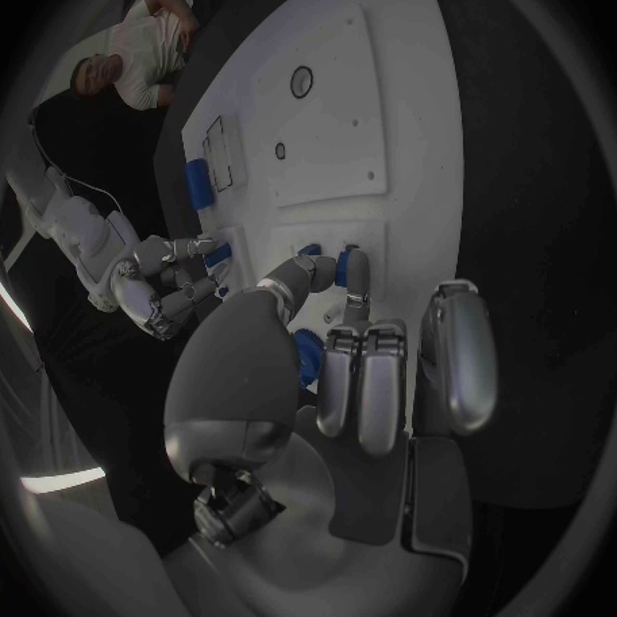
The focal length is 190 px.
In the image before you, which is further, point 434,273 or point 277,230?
point 277,230

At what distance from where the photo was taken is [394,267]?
126 mm

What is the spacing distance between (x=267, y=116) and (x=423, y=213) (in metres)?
0.141

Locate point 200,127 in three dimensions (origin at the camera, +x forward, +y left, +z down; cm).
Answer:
(19.3, 16.2, -21.3)

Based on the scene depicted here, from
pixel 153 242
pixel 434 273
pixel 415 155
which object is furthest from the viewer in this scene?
pixel 153 242

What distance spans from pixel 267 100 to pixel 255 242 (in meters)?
0.127

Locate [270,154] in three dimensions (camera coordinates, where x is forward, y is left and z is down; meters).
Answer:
(0.139, 0.034, -0.109)

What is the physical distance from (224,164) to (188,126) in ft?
0.560

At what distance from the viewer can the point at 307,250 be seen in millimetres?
145

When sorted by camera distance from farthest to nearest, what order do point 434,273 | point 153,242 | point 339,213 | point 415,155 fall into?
point 153,242 > point 339,213 > point 434,273 > point 415,155

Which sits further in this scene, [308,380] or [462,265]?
[308,380]

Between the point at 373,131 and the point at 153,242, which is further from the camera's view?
the point at 153,242

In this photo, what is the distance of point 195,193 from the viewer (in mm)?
210

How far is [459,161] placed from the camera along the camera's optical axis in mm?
71

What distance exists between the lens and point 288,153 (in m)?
0.129

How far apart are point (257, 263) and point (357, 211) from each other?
14.4 cm

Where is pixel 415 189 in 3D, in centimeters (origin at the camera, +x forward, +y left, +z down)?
(9.5, -6.8, -6.0)

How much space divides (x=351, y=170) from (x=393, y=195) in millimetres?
31

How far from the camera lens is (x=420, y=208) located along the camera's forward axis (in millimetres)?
98

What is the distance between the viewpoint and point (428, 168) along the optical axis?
84 mm

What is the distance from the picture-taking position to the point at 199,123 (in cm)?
19.2

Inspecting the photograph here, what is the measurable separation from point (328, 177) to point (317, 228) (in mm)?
35

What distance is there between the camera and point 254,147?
0.511 ft
